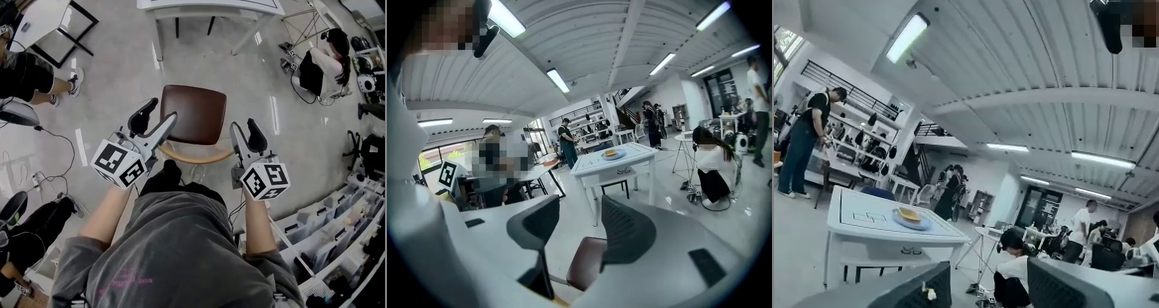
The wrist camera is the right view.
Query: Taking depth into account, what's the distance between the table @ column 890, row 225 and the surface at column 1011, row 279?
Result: ~119.9 centimetres
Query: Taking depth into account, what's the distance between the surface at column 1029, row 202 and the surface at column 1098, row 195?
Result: ~228.1 centimetres
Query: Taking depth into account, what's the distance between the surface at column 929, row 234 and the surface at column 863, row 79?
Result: ~817.6 centimetres
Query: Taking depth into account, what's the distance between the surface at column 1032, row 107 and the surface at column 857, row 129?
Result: ~328.8 centimetres
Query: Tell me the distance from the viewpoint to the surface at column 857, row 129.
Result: ~272.9 centimetres
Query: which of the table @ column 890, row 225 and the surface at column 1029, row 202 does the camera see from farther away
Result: the surface at column 1029, row 202
